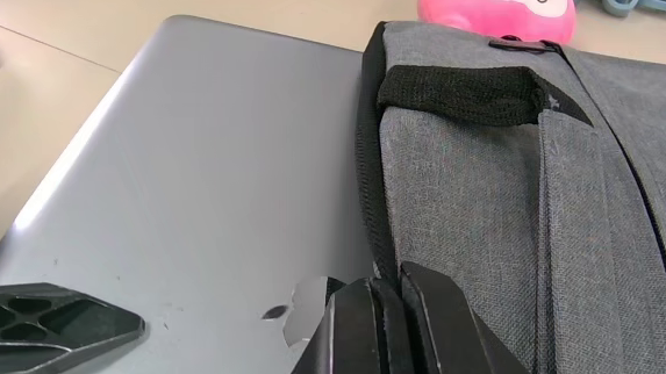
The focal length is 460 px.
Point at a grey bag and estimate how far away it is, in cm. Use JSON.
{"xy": [510, 121], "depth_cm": 13.7}
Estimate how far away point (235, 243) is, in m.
0.14
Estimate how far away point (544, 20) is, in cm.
27.4
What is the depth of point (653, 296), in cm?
11.1
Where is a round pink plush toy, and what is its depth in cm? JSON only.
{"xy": [531, 8], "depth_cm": 27.4}
